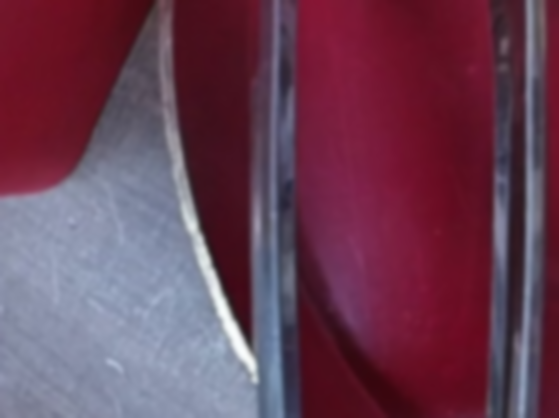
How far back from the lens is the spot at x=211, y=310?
139 millimeters
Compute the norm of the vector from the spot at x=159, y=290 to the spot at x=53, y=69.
58 millimeters
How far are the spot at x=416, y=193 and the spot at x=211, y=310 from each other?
55 millimeters
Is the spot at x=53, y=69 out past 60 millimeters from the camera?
yes
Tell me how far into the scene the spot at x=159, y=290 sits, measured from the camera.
142 millimeters
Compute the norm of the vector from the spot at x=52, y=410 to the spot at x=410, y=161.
118 millimeters
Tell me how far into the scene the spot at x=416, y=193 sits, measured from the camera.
122 millimeters
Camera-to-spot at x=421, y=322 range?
124 millimeters
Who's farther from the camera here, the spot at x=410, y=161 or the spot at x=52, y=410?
the spot at x=52, y=410
